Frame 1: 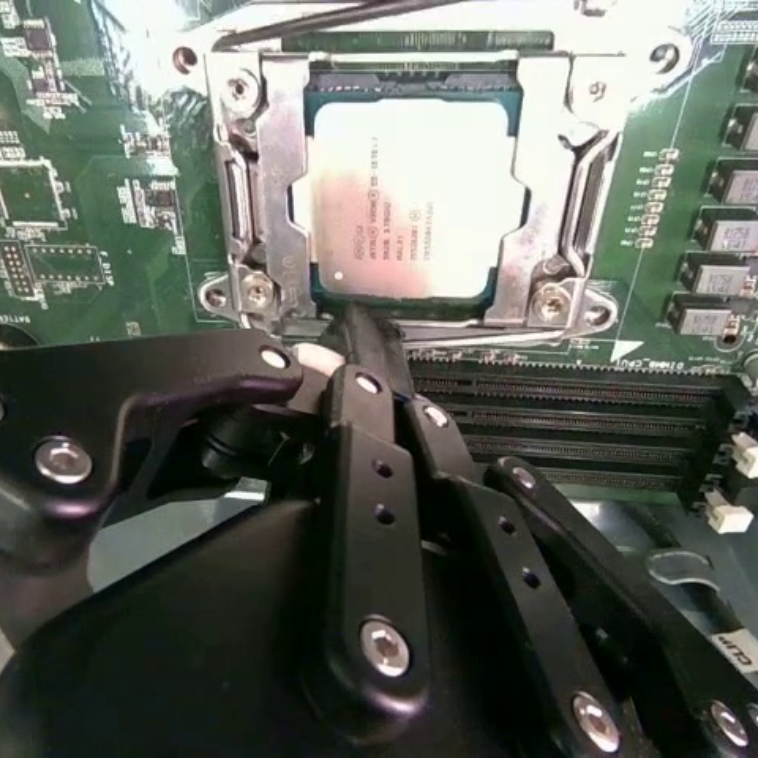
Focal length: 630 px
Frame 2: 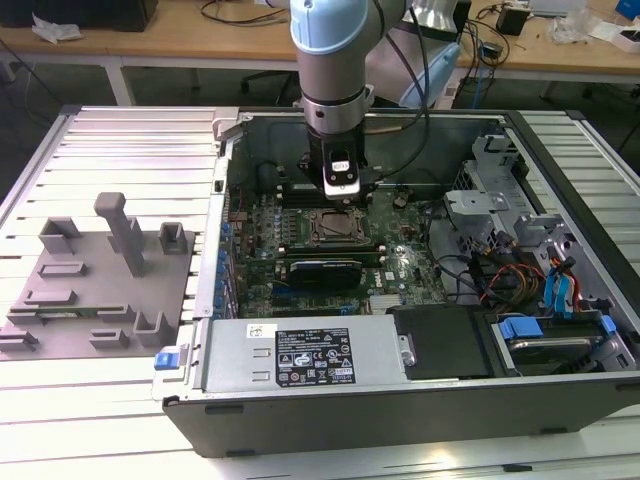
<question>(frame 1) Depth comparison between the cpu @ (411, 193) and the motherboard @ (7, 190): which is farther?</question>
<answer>the motherboard</answer>
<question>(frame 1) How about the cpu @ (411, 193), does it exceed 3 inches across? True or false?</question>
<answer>false</answer>
